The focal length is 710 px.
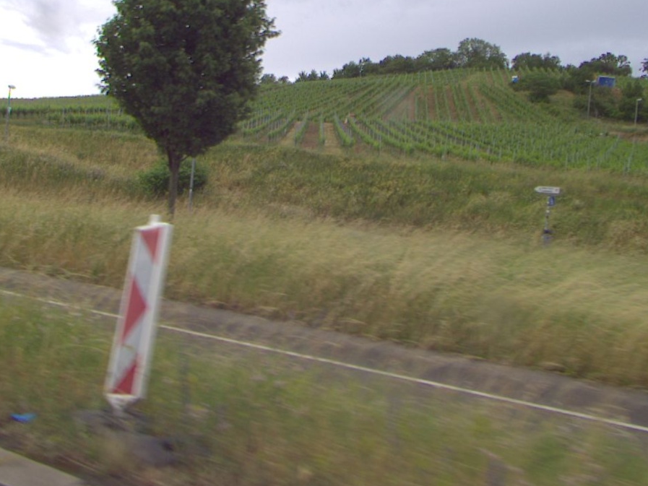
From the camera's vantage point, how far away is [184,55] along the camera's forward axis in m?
14.1

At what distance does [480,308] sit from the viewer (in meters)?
10.0

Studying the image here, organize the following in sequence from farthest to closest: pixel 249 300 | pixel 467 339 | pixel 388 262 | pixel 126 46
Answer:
pixel 126 46
pixel 388 262
pixel 249 300
pixel 467 339

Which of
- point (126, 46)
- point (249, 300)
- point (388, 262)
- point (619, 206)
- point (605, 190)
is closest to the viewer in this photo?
point (249, 300)

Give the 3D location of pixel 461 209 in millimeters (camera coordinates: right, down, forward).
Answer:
(6307, -1523, 33670)

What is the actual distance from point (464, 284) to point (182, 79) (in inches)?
289

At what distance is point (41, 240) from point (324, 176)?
1032 inches

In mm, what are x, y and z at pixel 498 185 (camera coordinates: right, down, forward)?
(8386, -2720, 35397)

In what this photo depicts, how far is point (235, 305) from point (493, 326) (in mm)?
3734

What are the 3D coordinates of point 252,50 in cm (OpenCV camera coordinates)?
(-161, -412, 1566)

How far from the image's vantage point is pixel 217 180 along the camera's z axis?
39762 millimetres

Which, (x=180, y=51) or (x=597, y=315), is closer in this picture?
(x=597, y=315)

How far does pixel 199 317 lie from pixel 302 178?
28.7 m

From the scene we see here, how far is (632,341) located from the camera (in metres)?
9.09

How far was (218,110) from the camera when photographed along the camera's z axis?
15186 mm

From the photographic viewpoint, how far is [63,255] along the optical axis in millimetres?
12455

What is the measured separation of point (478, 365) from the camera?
9034 mm

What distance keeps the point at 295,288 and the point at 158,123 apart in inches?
244

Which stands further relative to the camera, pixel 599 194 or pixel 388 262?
pixel 599 194

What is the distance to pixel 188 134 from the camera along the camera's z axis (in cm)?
1536

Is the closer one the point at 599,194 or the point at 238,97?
the point at 238,97

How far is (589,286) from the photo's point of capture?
38.0 feet

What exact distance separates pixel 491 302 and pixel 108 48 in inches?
370
